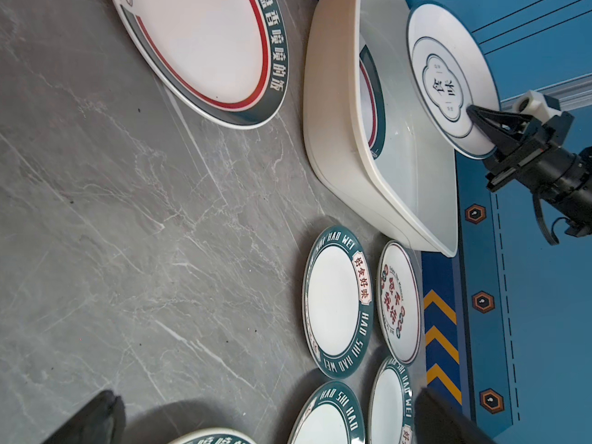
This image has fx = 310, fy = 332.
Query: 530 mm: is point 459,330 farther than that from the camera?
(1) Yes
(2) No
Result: (1)
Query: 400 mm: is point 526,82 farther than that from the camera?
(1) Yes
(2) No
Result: (1)
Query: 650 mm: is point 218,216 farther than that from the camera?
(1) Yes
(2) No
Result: (2)
